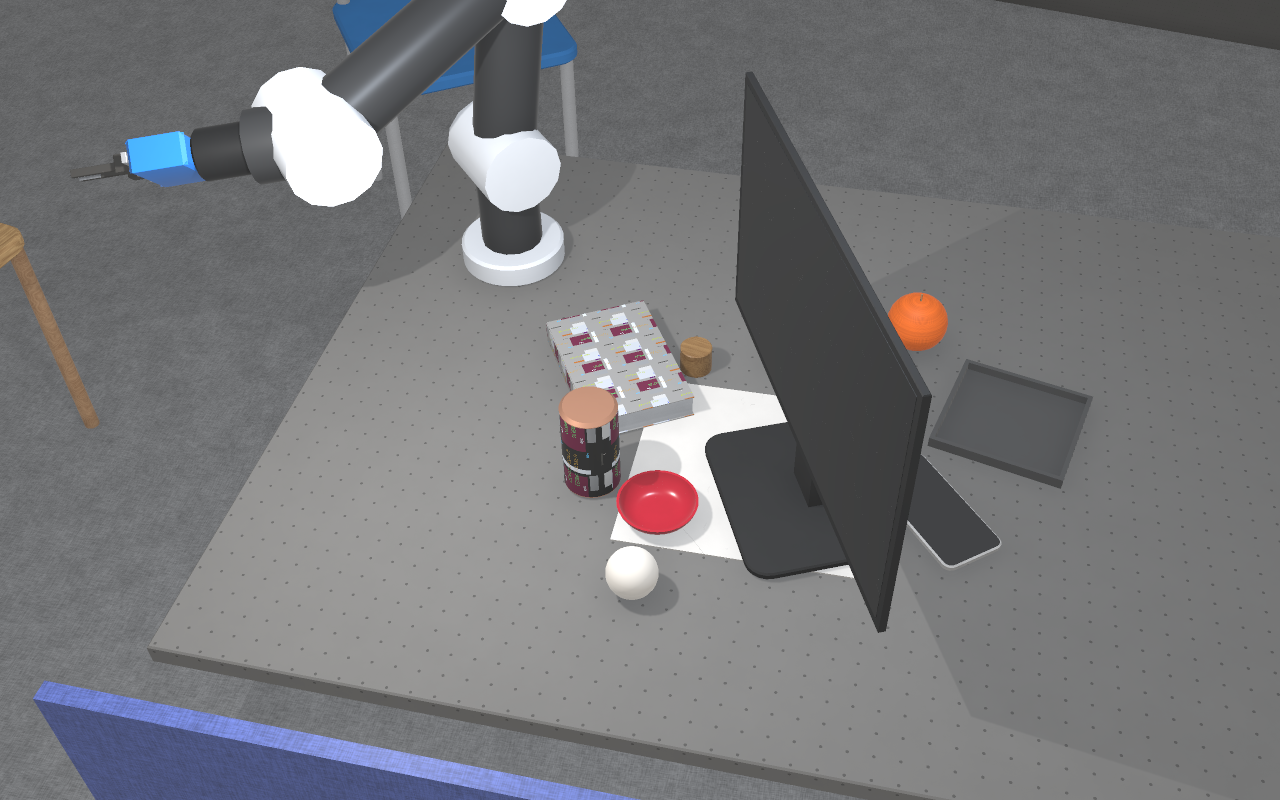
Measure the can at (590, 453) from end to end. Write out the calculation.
Actual size ≈ 13.1 cm
Edges: (586, 387), (594, 497)
Apparent size = √((594 − 586)² + (497 − 387)²) = 110 px
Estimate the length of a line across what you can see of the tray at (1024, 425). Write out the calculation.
Actual size ≈ 15.7 cm
Edges: (947, 400), (1076, 442)
Apparent size = √((1076 − 947)² + (442 − 400)²) = 136 px
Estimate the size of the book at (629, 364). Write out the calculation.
Actual size ≈ 14.0 cm
Edges: (569, 390), (667, 348)
Apparent size = √((667 − 569)² + (390 − 348)²) = 107 px
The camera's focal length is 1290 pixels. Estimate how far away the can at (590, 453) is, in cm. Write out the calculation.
Depth = focal length × actual size ÷ apparent size = 1290 × 13.1 ÷ 110 = 153.6 cm
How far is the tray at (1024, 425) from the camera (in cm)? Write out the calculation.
Depth = focal length × actual size ÷ apparent size = 1290 × 15.7 ÷ 136 = 148.9 cm
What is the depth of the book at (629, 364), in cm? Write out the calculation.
Depth = focal length × actual size ÷ apparent size = 1290 × 14.0 ÷ 107 = 168.8 cm
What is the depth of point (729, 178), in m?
1.943
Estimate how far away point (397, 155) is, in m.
2.662
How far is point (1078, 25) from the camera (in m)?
3.618
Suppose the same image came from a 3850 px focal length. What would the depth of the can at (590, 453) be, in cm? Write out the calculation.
Depth = focal length × actual size ÷ apparent size = 3850 × 13.1 ÷ 110 = 458.5 cm
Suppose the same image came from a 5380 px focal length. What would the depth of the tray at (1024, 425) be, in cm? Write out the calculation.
Depth = focal length × actual size ÷ apparent size = 5380 × 15.7 ÷ 136 = 621.1 cm
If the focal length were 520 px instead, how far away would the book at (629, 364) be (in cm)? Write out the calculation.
Depth = focal length × actual size ÷ apparent size = 520 × 14.0 ÷ 107 = 68.0 cm
